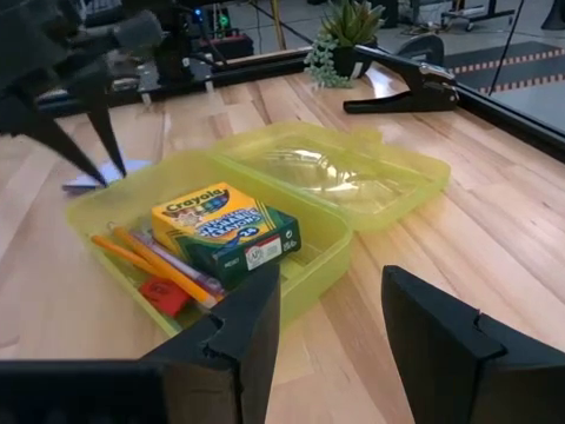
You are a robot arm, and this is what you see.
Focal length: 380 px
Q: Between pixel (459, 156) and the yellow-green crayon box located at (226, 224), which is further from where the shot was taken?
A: Pixel (459, 156) is farther.
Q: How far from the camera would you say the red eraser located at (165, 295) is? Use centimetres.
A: Depth: 26.4 centimetres.
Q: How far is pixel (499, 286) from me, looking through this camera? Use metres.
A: 0.246 metres from the camera.
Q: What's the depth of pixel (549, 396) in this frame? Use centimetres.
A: I'd estimate 4.4 centimetres.
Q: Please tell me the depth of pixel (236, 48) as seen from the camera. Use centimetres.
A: Roughly 241.4 centimetres from the viewpoint.
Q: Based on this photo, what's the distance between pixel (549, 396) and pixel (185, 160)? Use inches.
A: Around 14.6 inches.
